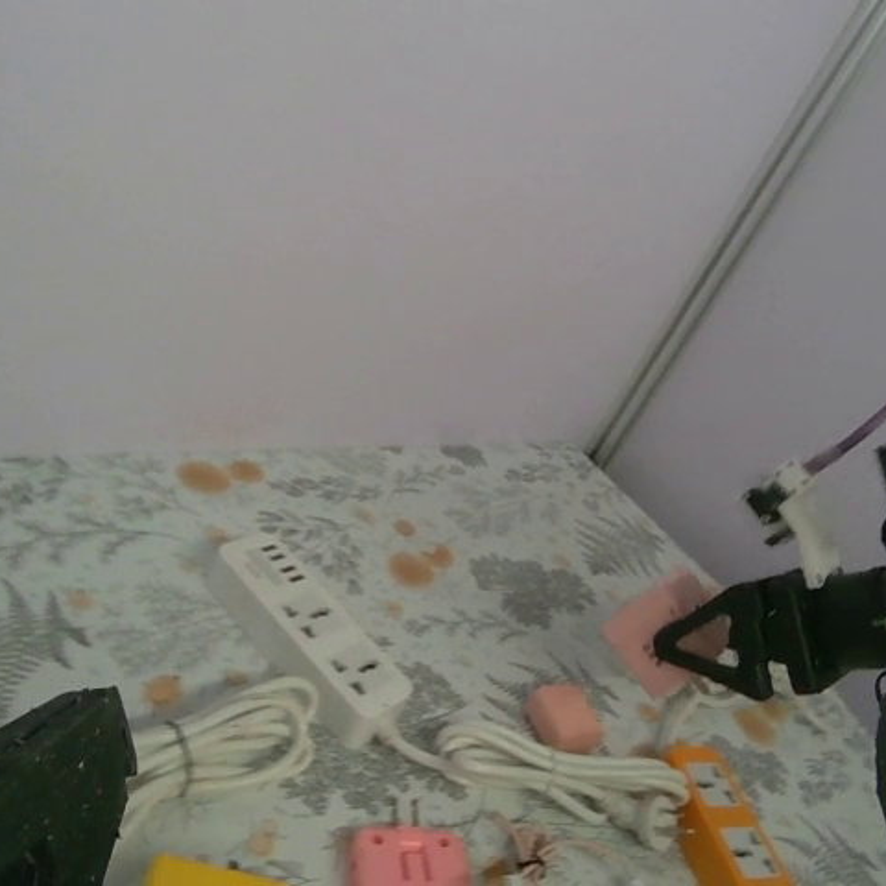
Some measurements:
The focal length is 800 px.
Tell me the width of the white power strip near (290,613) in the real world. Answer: 0.056 metres
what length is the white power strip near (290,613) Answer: 0.164 metres
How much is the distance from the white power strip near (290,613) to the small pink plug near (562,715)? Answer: 0.199 metres
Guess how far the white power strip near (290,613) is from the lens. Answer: 0.516 metres
